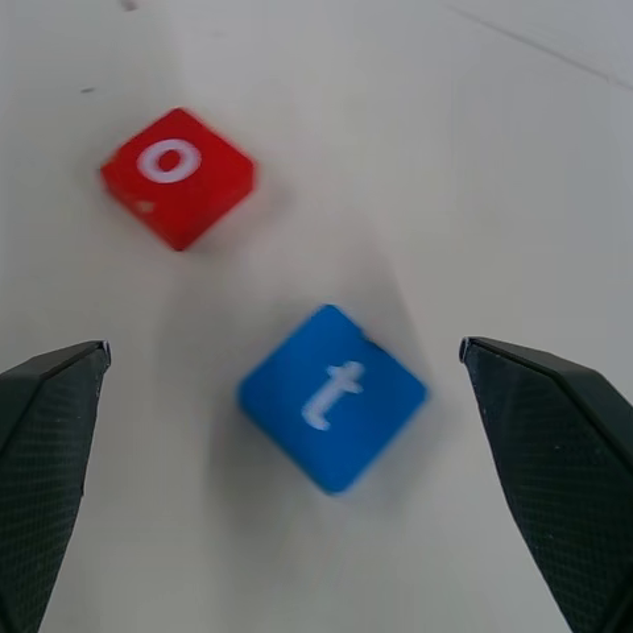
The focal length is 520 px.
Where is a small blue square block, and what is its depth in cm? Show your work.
Position in the image: (329, 396)
Endpoints: (280, 347), (383, 447)
Span in pixels = √((383 - 280)² + (447 - 347)²) = 144 px
Real span ≈ 3.2 cm
Depth = focal length · real span / span in pixels = 520 · 3.2 / 144 = 11.6 cm
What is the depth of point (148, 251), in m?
0.147
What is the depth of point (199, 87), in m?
0.173
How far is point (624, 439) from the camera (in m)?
0.063
